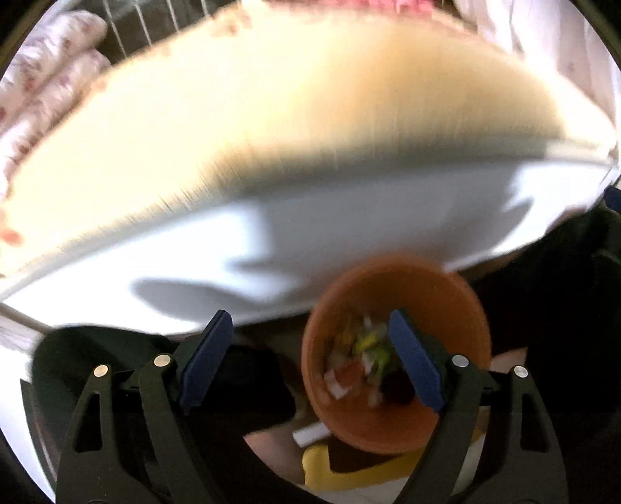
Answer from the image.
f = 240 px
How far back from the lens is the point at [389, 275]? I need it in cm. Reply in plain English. The point at [389, 275] sits 30.1 cm from the camera.
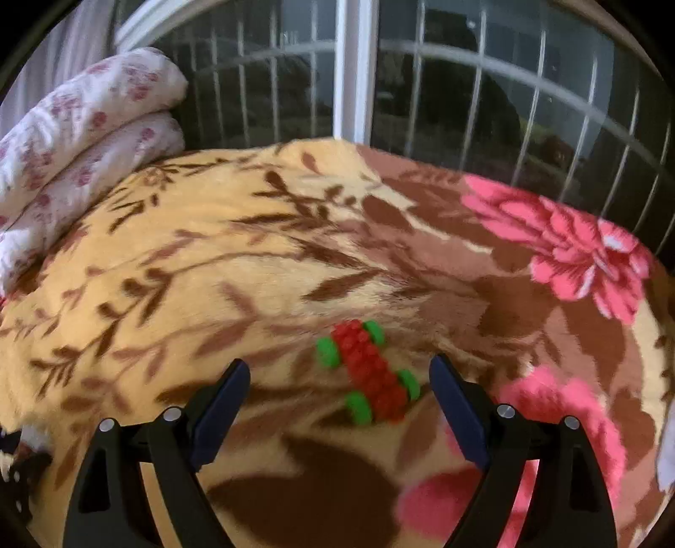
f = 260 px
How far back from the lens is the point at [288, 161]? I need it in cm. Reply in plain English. The point at [288, 161] sits 35.5 cm from the camera.
